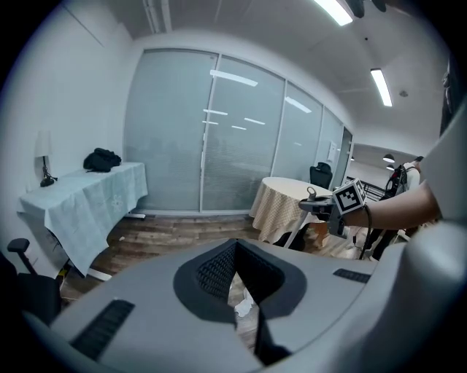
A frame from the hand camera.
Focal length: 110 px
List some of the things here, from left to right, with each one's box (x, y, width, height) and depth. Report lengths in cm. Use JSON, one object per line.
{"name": "beige checkered tablecloth", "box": [250, 177, 82, 66], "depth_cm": 91.8}
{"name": "black office chair", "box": [309, 162, 24, 27], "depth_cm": 160.2}

